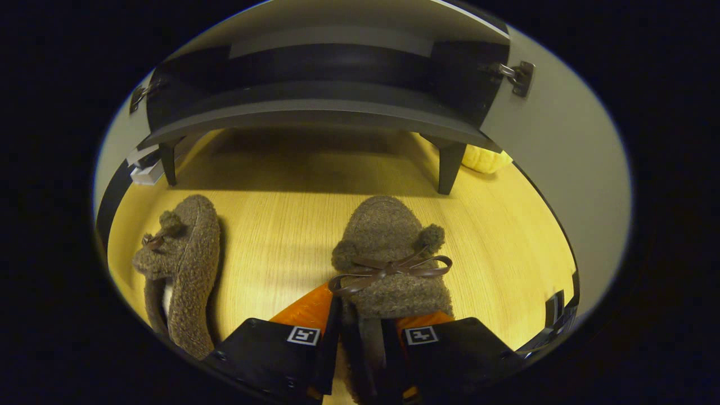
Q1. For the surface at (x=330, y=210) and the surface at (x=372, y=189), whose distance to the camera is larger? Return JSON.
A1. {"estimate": "surface at (x=372, y=189)"}

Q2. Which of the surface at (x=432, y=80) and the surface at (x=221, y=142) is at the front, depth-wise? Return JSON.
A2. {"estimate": "surface at (x=432, y=80)"}

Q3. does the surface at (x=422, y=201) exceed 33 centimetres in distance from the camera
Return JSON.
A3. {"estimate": false}

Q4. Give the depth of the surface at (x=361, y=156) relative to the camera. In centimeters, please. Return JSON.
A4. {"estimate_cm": 28.9}

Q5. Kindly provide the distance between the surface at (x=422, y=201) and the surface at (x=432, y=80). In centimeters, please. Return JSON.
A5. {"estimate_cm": 26.9}

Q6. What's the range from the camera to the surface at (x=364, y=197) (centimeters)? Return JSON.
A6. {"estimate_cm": 22.9}

